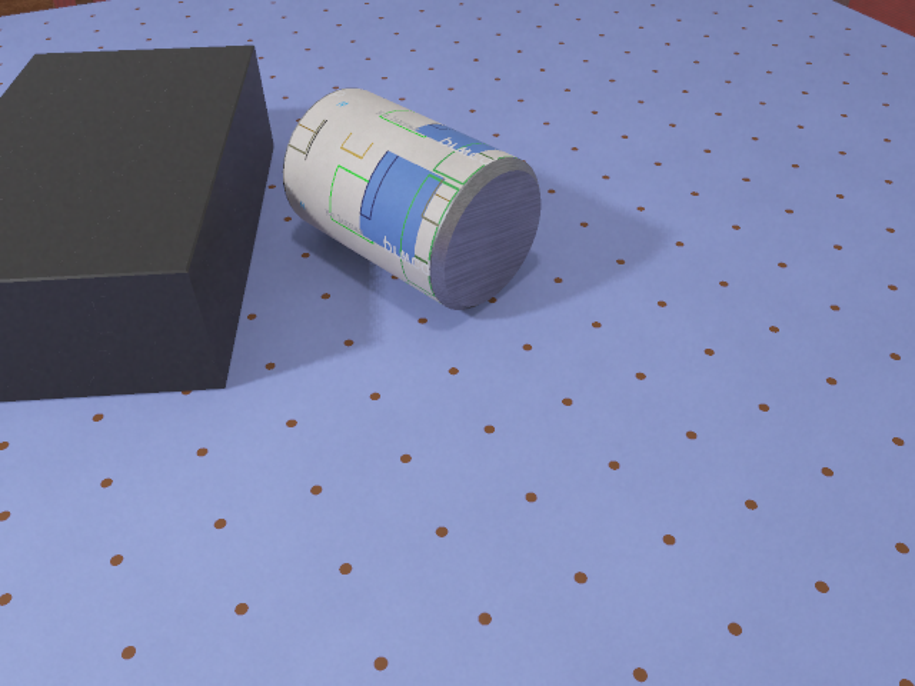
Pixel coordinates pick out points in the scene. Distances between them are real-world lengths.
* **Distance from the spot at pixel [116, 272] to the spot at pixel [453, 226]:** 0.131 m
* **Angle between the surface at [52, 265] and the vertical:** 90°
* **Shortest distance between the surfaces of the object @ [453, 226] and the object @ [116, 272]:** 0.022 m
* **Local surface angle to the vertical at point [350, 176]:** 36°
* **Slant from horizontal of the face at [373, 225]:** 77°
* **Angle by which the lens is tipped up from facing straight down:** 47°
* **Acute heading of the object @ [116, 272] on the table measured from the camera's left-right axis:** 86°
